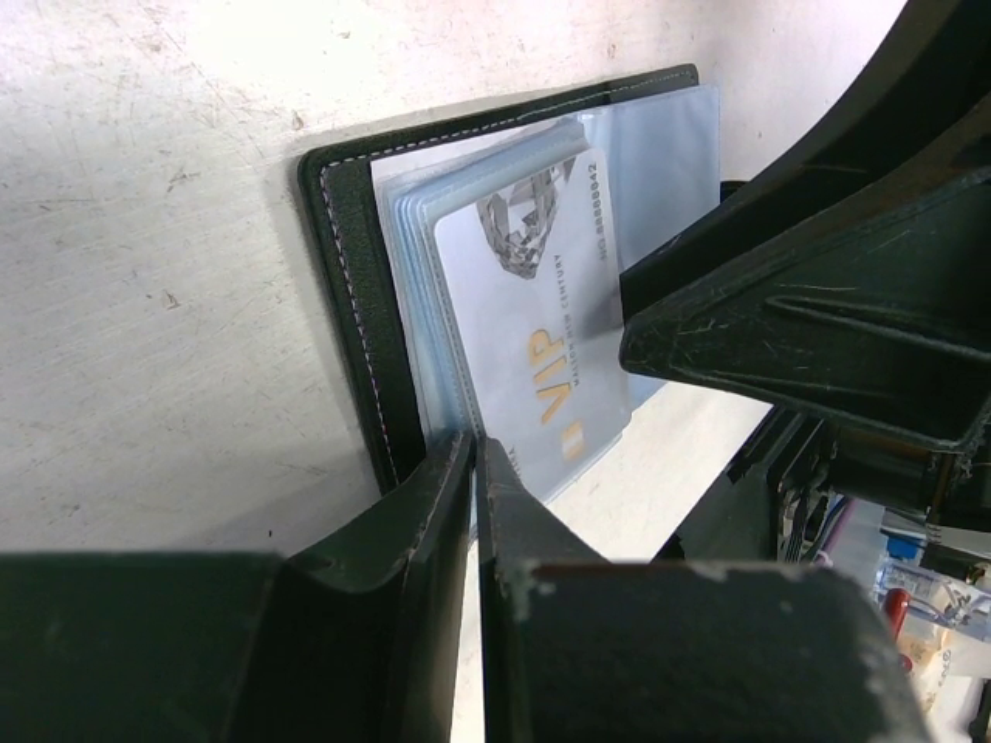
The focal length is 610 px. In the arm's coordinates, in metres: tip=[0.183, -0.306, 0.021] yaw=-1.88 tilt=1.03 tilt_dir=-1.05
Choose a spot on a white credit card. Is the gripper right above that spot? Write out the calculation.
White credit card: pixel (528, 254)
Going straight down, the gripper lands at: (450, 442)
Offset right in the image ≈ 0.009 m
Offset up in the image ≈ 0.047 m
Image right, in the arm's axes = (cos(yaw), sin(yaw)) = (cos(-1.88), sin(-1.88)) = (-0.304, -0.953)
Image up, in the arm's axes = (-sin(yaw), cos(yaw)) = (0.953, -0.304)
Move = offset right · image right + offset up · image up = 0.009 · (-0.304, -0.953) + 0.047 · (0.953, -0.304) = (0.042, -0.023) m
Goal = tip + move = (0.183, -0.306) + (0.042, -0.023) = (0.225, -0.329) m
Distance to move = √(0.042² + (-0.023)²) = 0.048 m
Lined up (within 0.02 m)? 0.048 ≥ 0.02, so no
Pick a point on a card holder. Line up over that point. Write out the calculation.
Card holder: pixel (335, 174)
Going straight down, the gripper lands at: (450, 442)
Offset right in the image ≈ -0.034 m
Offset up in the image ≈ 0.061 m
Image right, in the arm's axes = (cos(yaw), sin(yaw)) = (cos(-1.88), sin(-1.88)) = (-0.304, -0.953)
Image up, in the arm's axes = (-sin(yaw), cos(yaw)) = (0.953, -0.304)
Move = offset right · image right + offset up · image up = -0.034 · (-0.304, -0.953) + 0.061 · (0.953, -0.304) = (0.068, 0.014) m
Goal = tip + move = (0.183, -0.306) + (0.068, 0.014) = (0.251, -0.292) m
Distance to move = √(0.068² + 0.014²) = 0.069 m
Lined up already (within 0.02 m)? 0.069 ≥ 0.02, so no
